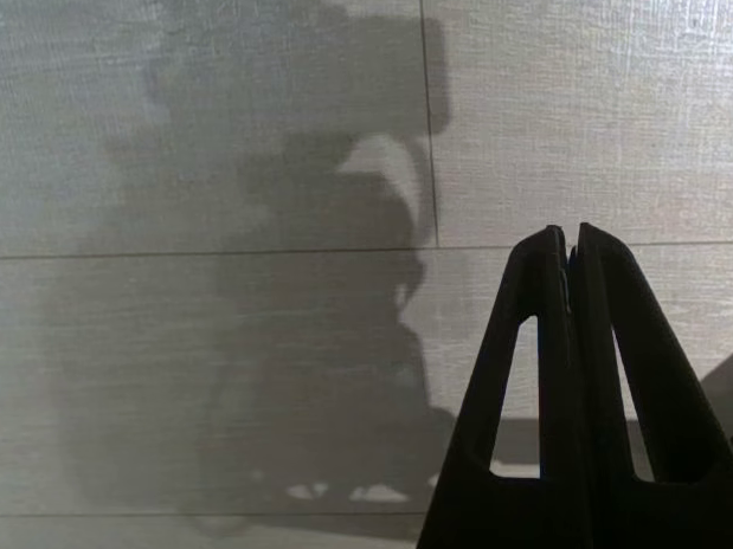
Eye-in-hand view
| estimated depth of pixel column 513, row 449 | 48.1 cm |
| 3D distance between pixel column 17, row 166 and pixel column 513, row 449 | 33.7 cm |
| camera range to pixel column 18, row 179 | 48.4 cm |
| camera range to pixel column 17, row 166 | 48.1 cm |
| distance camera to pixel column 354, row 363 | 49.2 cm |
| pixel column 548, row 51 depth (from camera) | 39.5 cm |
